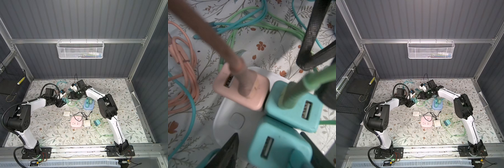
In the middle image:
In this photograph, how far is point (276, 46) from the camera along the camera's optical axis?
0.536 ft

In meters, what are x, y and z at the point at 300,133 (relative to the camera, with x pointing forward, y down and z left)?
(0.084, 0.045, -0.047)

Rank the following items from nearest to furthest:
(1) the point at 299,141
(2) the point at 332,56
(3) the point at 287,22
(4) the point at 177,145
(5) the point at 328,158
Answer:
(1) the point at 299,141, (2) the point at 332,56, (5) the point at 328,158, (4) the point at 177,145, (3) the point at 287,22

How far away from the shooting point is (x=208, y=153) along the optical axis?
0.14m

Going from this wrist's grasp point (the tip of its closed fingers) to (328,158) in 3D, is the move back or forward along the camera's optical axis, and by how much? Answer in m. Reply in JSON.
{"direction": "forward", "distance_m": 0.020}

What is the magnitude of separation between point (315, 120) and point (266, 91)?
4.0cm

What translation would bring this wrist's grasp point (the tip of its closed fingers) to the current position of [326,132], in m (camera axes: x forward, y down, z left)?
(0.027, 0.016, -0.092)

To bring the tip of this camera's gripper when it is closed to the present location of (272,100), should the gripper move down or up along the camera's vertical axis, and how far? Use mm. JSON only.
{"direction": "up", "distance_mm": 40}

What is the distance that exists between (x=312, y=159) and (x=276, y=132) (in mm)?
32

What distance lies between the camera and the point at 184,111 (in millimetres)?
156

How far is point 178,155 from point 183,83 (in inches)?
3.64

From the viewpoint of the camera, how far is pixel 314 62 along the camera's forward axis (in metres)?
0.08

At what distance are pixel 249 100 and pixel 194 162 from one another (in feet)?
0.42

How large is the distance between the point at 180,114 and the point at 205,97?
3.8cm

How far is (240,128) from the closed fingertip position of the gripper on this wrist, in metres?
0.03

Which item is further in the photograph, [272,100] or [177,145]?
[177,145]

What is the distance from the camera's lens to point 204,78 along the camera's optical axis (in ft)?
0.54

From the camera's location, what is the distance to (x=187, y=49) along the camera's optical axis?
0.18 meters

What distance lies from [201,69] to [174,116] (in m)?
0.07

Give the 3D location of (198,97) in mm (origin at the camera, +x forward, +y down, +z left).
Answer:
(158, 19, 77)

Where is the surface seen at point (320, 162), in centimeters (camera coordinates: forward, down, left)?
(5.3, 4.7, -4.4)

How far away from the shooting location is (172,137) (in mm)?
149

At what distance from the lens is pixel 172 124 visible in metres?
0.15

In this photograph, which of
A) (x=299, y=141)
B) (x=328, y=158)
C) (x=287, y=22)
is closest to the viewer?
(x=299, y=141)

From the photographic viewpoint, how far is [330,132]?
0.390 ft

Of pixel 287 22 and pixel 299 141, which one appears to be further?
pixel 287 22

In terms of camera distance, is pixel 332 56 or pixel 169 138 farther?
pixel 169 138
